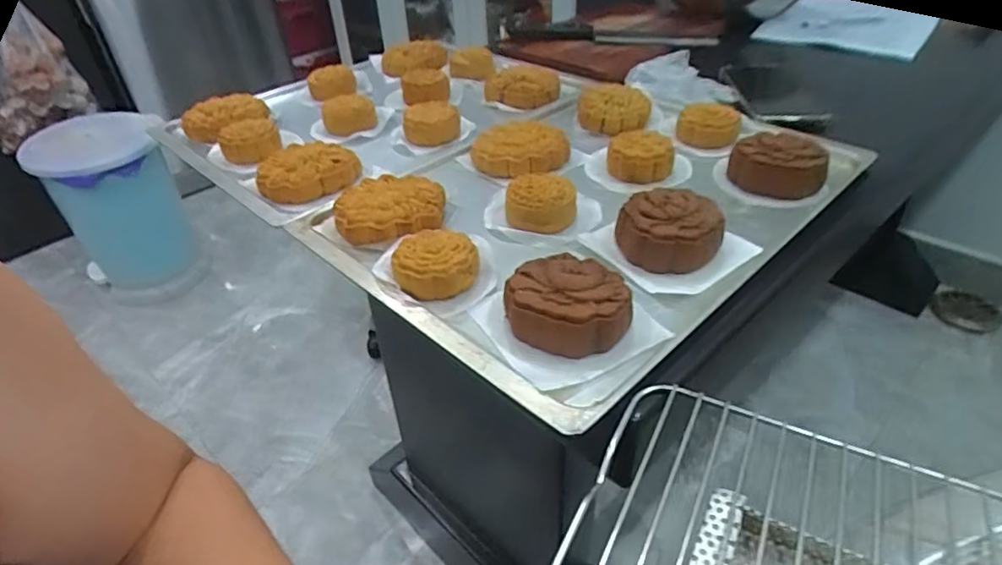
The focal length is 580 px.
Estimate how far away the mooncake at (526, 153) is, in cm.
54.9
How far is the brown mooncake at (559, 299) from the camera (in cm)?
37.2
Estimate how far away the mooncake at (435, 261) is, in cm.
41.5
